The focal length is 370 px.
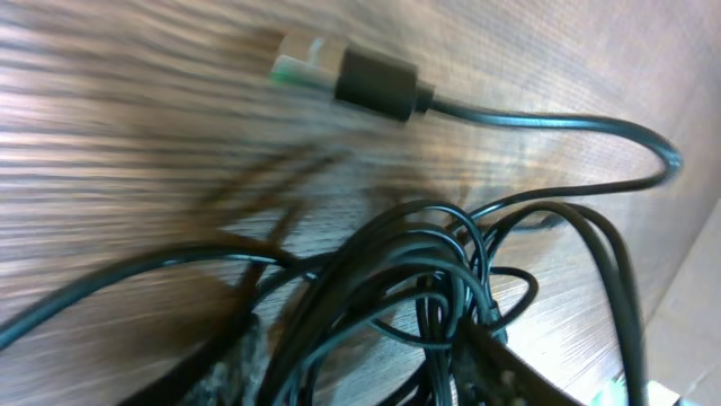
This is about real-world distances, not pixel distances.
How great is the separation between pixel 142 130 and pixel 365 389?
0.13 meters

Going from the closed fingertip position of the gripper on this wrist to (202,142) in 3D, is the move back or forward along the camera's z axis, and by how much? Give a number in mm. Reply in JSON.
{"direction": "back", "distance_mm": 21}

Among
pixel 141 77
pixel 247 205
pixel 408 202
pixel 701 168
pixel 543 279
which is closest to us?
pixel 141 77

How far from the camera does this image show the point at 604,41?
16.3cm

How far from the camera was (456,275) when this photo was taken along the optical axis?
0.11m

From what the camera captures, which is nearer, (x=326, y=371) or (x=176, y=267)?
(x=176, y=267)

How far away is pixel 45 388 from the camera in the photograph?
0.07 metres

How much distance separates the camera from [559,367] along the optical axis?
366 millimetres

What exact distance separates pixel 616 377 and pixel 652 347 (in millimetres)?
99

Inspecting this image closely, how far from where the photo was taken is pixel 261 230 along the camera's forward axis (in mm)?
91

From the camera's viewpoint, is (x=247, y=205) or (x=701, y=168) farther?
(x=701, y=168)

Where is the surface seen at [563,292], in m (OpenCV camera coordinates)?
(0.153, 0.067, 0.274)

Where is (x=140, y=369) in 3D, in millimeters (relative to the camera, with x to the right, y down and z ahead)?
(-52, 39, 85)

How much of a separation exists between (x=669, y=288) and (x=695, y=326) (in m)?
0.08

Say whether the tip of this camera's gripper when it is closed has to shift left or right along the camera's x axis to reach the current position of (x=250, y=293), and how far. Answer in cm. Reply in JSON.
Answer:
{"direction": "left", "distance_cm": 2.8}

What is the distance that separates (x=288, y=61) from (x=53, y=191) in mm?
50

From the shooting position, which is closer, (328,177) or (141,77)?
(141,77)

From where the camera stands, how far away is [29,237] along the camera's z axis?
63mm

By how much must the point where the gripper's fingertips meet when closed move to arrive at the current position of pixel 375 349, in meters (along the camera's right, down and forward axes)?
(0.007, 0.023, 0.048)

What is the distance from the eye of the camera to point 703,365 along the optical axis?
0.69m

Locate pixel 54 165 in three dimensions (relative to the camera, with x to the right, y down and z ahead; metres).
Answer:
(-0.052, -0.007, 0.061)

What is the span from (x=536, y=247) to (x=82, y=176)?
20.8 centimetres

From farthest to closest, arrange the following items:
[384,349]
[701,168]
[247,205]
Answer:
1. [701,168]
2. [384,349]
3. [247,205]

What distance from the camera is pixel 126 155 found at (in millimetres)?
67

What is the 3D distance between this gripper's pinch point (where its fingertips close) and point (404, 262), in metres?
0.02

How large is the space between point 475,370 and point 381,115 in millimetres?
63

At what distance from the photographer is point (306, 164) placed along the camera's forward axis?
9.2cm
